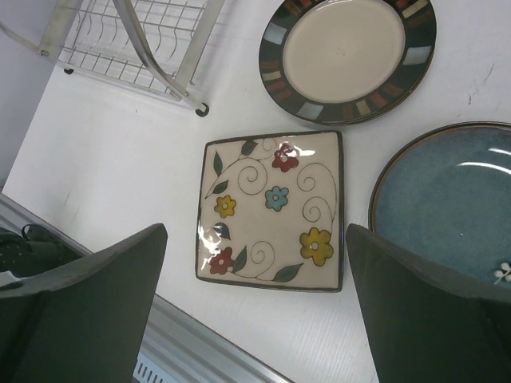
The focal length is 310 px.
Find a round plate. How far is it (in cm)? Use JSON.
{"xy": [341, 61], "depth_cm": 41.6}
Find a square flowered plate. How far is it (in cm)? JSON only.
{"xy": [272, 203], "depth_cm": 44.3}
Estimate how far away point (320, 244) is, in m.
0.41
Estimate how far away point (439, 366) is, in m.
0.07
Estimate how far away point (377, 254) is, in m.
0.11
